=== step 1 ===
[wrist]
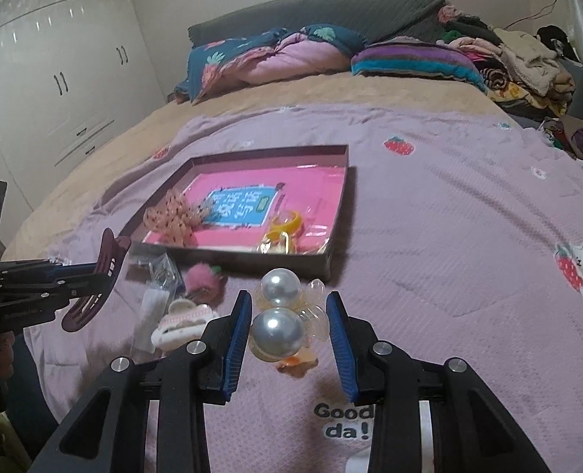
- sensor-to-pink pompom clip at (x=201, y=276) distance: 9 inches
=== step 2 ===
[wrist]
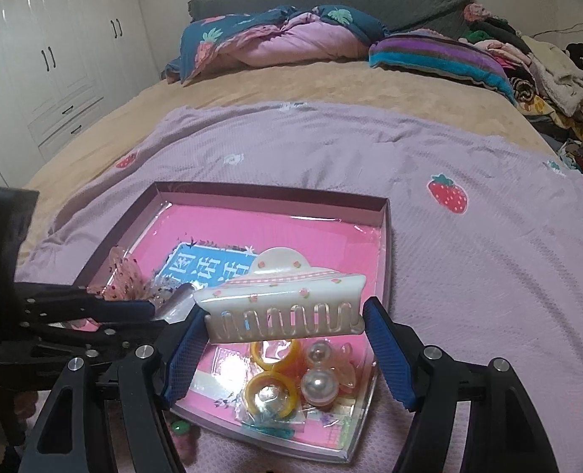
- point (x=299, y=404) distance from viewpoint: 6 inches
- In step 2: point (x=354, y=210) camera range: 10 inches
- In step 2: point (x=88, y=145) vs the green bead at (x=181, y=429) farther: Point (x=88, y=145)
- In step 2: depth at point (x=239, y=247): 10 inches
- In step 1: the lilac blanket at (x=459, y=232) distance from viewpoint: 10 inches
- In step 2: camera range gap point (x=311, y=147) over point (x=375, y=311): 11 inches
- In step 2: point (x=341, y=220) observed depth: 11 inches
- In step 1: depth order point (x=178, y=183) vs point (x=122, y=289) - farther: Point (x=178, y=183)
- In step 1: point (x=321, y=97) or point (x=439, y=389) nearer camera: Point (x=439, y=389)
